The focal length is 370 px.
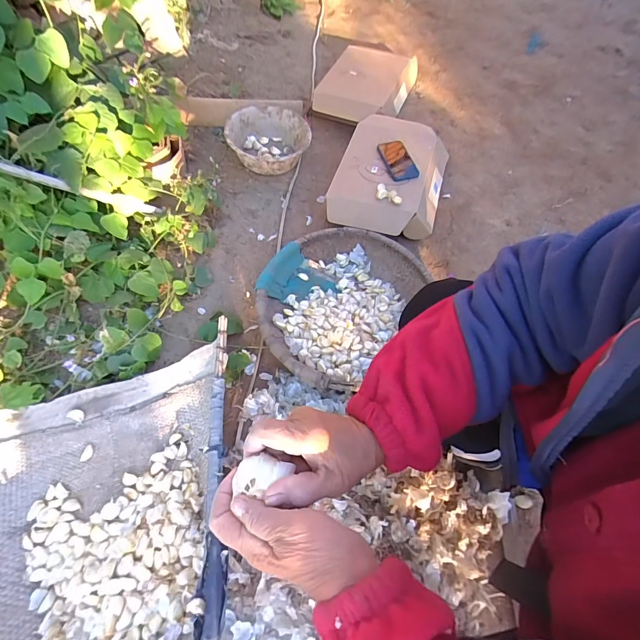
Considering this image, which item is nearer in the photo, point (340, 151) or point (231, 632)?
point (231, 632)

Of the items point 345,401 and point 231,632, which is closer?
point 231,632

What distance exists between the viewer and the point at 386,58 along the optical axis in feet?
5.029

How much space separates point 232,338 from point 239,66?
1187 mm

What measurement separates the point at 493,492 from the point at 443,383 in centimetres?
51.8

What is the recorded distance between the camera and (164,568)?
2.089 feet

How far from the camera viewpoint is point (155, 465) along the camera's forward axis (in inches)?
29.60

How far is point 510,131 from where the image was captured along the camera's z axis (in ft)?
4.513

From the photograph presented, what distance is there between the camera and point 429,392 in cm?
32.0

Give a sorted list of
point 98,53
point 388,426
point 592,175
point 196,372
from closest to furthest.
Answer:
point 388,426, point 196,372, point 98,53, point 592,175

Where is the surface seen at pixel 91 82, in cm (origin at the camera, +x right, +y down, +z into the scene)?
(-60.2, -62.5, 97.9)

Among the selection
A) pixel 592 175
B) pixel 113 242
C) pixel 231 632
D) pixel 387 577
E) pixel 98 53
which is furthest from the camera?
pixel 592 175

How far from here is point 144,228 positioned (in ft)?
3.194

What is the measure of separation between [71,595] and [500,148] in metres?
1.643

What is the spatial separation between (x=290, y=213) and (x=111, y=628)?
1.019 meters

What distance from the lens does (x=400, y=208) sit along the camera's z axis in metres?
1.028

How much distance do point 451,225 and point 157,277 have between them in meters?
0.834

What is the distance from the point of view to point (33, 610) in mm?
643

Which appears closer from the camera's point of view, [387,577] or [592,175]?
[387,577]

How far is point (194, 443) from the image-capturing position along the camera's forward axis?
2.520ft

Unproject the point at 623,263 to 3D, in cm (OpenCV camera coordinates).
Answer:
(20.8, -3.9, 25.6)

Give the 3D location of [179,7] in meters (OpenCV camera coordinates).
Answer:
(-0.566, -1.256, 1.493)

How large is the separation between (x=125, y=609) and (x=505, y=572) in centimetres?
60.0
